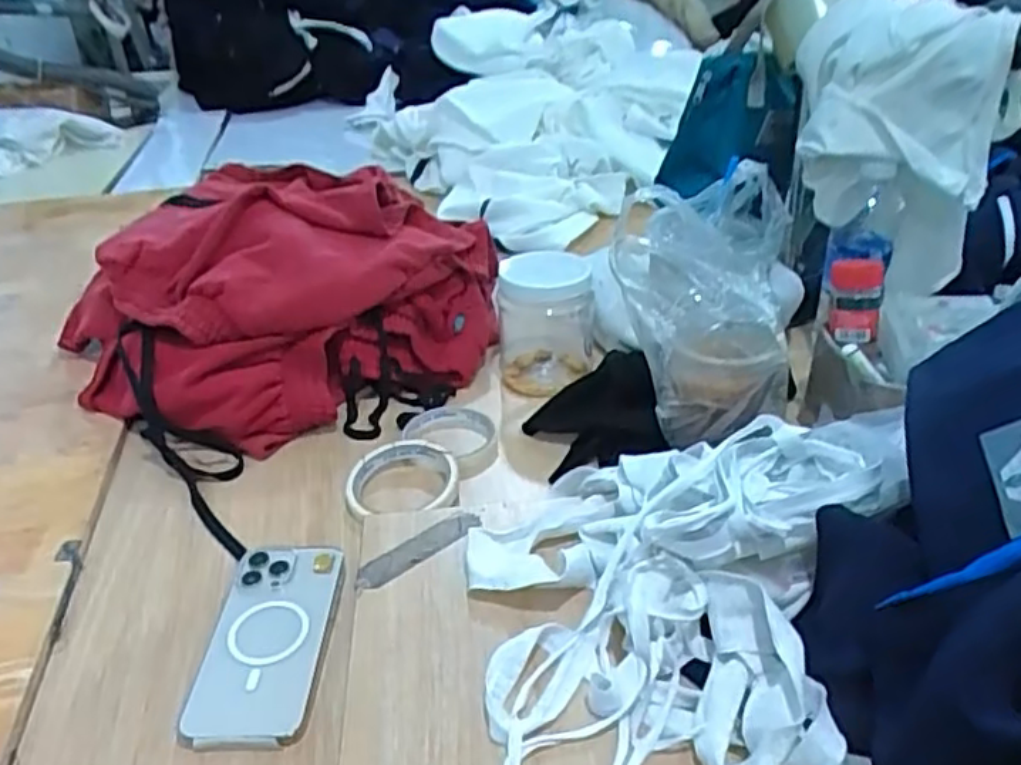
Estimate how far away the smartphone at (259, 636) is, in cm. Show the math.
Edge pixels: (307, 547), (231, 747)
Real size across the line of sight ≈ 14.7 cm
Size in pixels = sqrt((307 - 231)^2 + (747 - 547)^2) = 214 px
Focal length ≈ 820 px
Distance from the camera = focal length * real size / size in pixels = 820 * 14.7 / 214 = 56.3 cm
